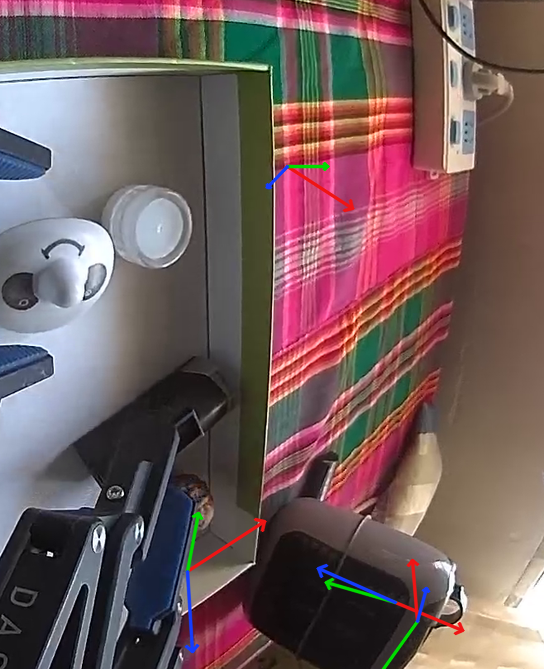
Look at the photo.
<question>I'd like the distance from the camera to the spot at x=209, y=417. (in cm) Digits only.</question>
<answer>20.4</answer>
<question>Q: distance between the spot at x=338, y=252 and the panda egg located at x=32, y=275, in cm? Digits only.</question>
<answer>19.0</answer>
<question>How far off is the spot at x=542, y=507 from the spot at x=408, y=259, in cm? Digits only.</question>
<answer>40.7</answer>
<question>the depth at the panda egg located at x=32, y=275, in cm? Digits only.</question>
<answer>12.7</answer>
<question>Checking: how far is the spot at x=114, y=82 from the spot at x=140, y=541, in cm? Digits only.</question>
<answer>14.3</answer>
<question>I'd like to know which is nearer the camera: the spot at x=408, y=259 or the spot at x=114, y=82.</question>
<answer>spot at x=114, y=82</answer>
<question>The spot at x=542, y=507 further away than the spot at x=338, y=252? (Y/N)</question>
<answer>Y</answer>
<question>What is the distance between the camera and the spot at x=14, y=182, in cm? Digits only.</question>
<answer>13.3</answer>
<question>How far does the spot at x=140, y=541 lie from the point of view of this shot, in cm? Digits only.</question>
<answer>12.9</answer>
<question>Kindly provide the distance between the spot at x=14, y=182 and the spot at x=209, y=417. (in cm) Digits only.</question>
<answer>11.7</answer>
